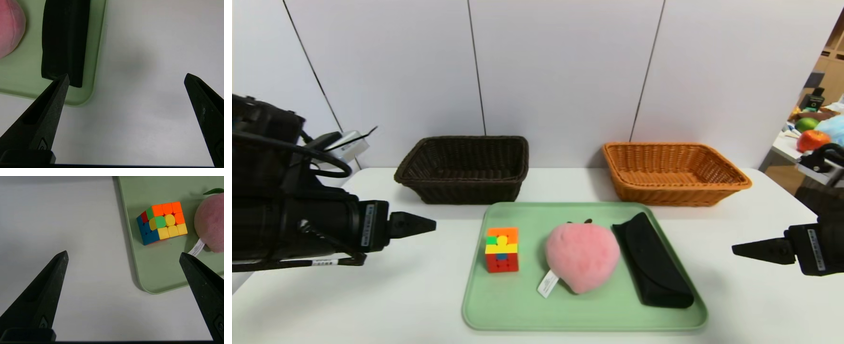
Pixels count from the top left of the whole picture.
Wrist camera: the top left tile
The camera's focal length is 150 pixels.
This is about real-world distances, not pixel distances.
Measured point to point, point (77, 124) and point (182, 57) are 202 millimeters apart.
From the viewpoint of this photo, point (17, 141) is 63 millimeters away.
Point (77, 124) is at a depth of 257 millimeters.
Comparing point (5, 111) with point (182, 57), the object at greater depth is point (5, 111).
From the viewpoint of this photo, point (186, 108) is 235 millimeters away.
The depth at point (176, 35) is 234 millimeters.
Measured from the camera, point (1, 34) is 207 millimeters away.
